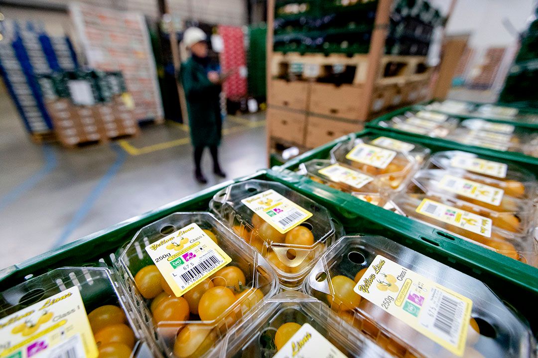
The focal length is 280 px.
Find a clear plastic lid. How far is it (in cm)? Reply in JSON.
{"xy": [278, 225], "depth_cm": 26.7}
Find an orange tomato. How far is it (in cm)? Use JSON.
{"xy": [115, 335], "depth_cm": 21.5}
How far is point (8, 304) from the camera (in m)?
0.224
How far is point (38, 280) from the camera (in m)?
0.233
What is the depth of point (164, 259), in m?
0.244
